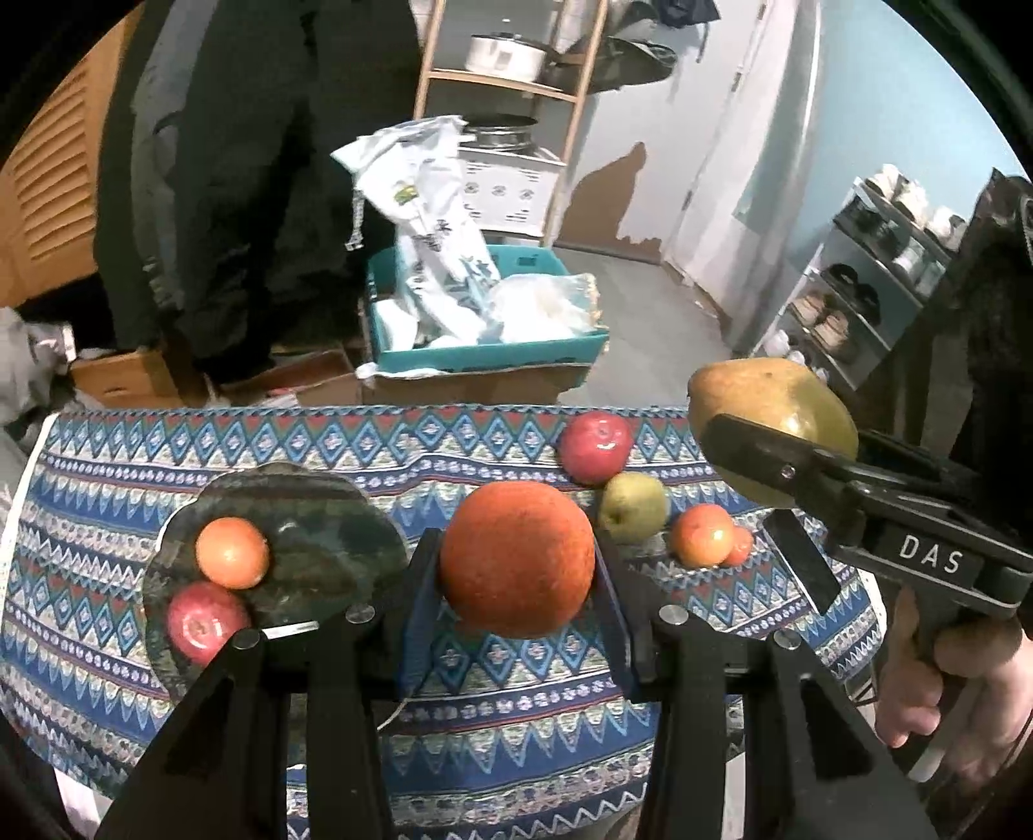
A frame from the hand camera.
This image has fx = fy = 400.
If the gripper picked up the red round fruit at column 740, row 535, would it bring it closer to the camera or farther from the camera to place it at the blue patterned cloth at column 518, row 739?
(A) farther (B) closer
(B)
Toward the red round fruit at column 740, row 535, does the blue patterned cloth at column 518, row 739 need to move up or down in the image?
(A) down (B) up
(B)
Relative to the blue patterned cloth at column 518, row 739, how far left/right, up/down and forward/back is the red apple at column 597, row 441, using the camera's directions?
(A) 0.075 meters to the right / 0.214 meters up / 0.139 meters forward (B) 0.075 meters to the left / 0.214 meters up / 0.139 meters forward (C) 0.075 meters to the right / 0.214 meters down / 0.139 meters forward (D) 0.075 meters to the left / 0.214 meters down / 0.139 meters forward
(A)
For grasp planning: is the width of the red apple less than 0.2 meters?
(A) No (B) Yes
(B)
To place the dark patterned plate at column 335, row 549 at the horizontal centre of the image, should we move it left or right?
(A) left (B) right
(B)
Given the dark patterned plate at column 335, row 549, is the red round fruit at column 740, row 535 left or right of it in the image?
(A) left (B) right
(B)
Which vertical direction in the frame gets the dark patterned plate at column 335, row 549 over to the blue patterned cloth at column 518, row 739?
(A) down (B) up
(A)
